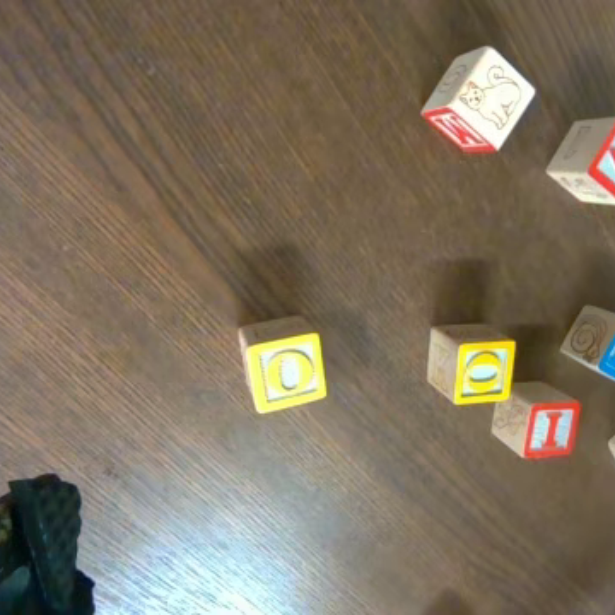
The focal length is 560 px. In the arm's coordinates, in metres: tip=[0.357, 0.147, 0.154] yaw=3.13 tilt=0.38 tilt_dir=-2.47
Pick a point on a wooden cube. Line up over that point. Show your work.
Wooden cube: at (480, 96)
Where the gripper would land: (239, 306)
Gap right in the picture ≈ 0.098 m
Gap up in the picture ≈ 0.090 m
Picture right, in the arm's axes = (cos(yaw), sin(yaw)) = (cos(3.13), sin(3.13)) = (-1.000, 0.012)
Picture up, in the arm's axes = (-sin(yaw), cos(yaw)) = (-0.012, -1.000)
Move = gap right · picture right + gap up · picture up = 0.098 · (-1.000, 0.012) + 0.090 · (-0.012, -1.000) = (-0.099, -0.089) m
New position = tip + move = (0.357, 0.147) + (-0.099, -0.089) = (0.258, 0.058) m
Distance to move = √((-0.099)² + (-0.089)²) = 0.133 m
Lined up already (within 0.02 m)? 0.133 ≥ 0.02, so no
